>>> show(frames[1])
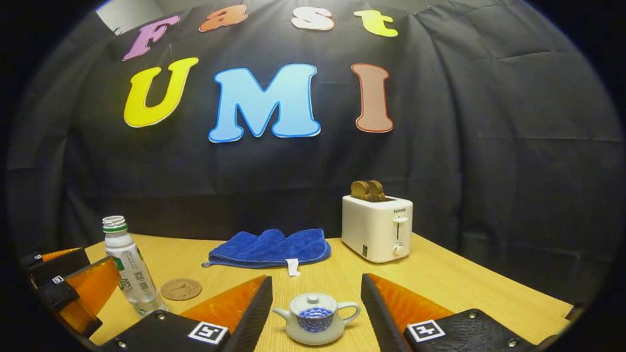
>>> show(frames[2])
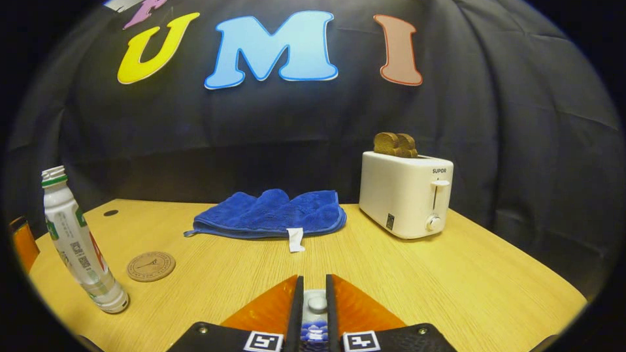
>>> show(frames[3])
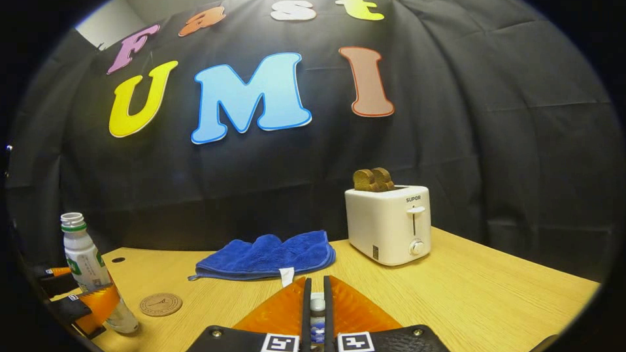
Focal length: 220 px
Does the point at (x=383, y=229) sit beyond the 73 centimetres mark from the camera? nope
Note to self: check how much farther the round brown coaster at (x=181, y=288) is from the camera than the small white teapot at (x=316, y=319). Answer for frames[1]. 12.0 centimetres
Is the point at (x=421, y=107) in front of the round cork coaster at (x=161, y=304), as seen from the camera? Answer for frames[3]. nope
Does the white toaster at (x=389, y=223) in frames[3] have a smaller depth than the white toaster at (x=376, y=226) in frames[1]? yep
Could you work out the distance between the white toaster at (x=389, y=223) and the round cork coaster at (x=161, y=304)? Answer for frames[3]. 47.8 centimetres
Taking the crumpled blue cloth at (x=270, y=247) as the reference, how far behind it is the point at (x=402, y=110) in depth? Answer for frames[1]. 30.1 centimetres
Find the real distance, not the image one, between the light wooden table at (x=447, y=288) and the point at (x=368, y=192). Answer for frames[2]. 33.7 centimetres
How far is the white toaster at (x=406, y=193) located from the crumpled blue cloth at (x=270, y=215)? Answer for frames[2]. 26.6 centimetres
